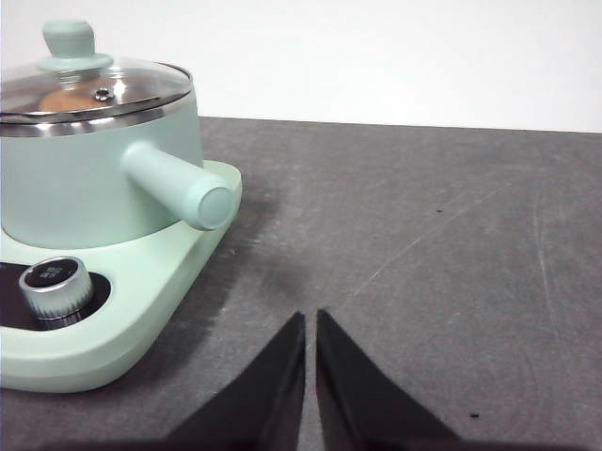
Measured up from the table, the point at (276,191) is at 0.0 centimeters.
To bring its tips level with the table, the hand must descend 13.0 centimeters.
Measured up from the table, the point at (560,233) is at 0.0 centimeters.
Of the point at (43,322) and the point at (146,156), the point at (146,156) is higher.
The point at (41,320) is 5.8 centimeters above the table.
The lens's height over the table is 21.8 centimeters.
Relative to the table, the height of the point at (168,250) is 5.6 centimeters.
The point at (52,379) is 4.1 centimeters above the table.
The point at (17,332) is 5.7 centimeters above the table.
